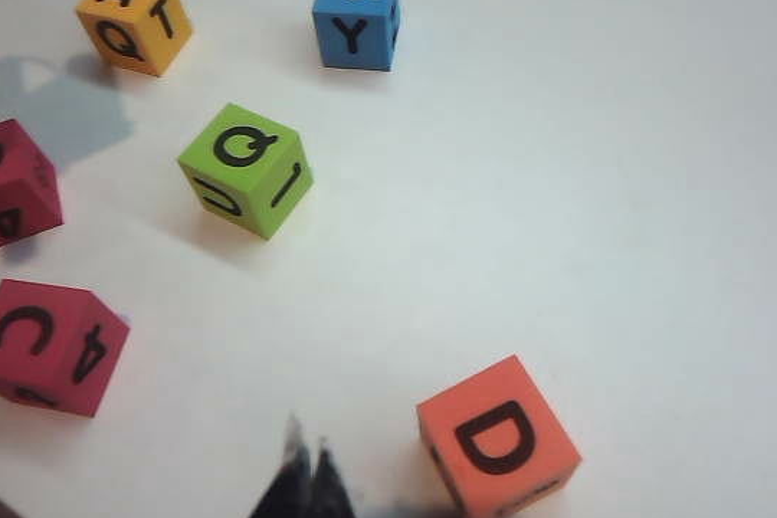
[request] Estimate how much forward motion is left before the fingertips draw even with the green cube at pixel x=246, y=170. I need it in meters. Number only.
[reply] 0.258
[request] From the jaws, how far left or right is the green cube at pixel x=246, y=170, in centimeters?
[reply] left 6.6
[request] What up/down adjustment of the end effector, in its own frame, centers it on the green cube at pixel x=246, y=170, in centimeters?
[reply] down 8.9
